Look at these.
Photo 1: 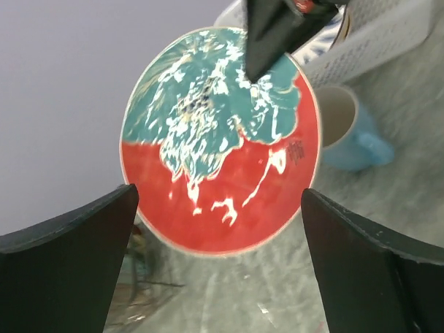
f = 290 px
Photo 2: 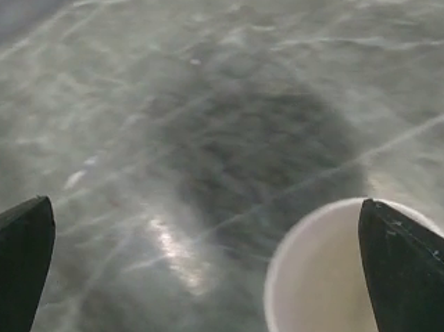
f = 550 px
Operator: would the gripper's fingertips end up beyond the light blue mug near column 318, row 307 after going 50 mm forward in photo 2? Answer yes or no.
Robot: Yes
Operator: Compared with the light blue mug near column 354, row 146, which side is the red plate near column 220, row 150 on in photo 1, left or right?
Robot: Left
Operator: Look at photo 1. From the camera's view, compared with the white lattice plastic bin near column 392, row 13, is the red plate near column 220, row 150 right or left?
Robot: Left
